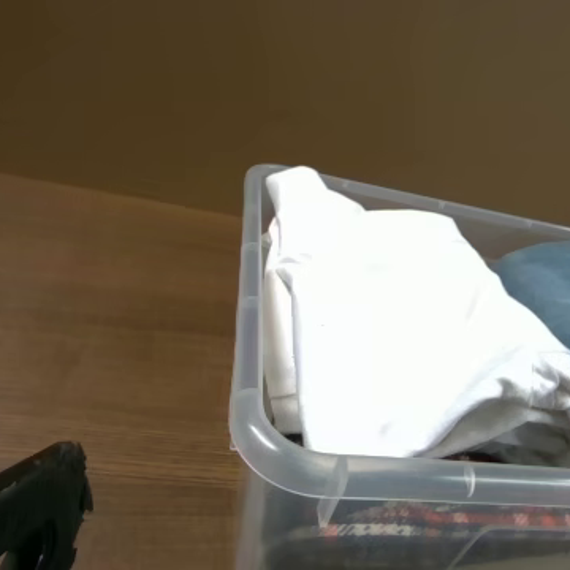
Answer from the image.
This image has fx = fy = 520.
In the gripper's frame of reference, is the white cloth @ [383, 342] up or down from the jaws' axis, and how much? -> 5.3 centimeters down
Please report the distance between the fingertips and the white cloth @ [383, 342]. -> Approximately 14.0 centimeters
